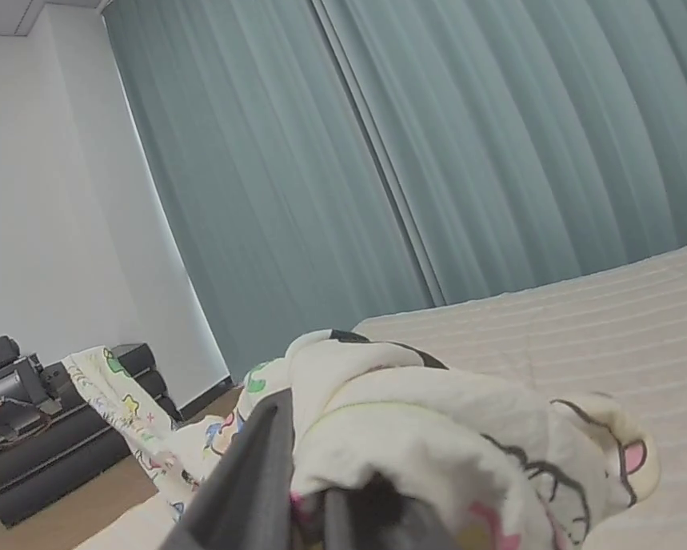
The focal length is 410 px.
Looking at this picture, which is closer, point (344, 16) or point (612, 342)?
point (612, 342)

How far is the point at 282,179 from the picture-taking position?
2049 millimetres

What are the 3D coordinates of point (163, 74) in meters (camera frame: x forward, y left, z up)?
(2.225, 1.127, 1.221)

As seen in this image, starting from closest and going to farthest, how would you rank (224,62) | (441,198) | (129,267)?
1. (441,198)
2. (224,62)
3. (129,267)

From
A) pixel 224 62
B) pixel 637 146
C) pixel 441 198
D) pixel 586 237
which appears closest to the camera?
pixel 637 146

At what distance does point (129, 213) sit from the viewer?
2.403m

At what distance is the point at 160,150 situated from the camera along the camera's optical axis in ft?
8.033

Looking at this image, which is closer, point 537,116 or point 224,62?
point 537,116

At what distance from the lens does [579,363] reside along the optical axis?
0.891m

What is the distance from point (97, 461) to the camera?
1.985 m

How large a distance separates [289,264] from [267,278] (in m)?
0.198

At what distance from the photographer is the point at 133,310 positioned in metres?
2.351

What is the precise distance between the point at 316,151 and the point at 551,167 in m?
1.040

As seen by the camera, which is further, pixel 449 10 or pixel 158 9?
pixel 158 9

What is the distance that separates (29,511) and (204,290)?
64.57 inches

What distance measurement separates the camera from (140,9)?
2.146 metres

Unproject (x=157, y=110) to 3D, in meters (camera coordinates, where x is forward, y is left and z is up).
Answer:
(2.348, 1.197, 1.029)

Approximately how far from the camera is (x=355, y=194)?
1.875 meters

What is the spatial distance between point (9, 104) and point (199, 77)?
4.675ft

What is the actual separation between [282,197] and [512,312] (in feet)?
4.150

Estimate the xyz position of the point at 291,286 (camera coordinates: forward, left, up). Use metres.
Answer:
(2.265, 0.280, -0.065)

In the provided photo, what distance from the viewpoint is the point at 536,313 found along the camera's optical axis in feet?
4.025

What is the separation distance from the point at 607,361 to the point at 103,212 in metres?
2.530
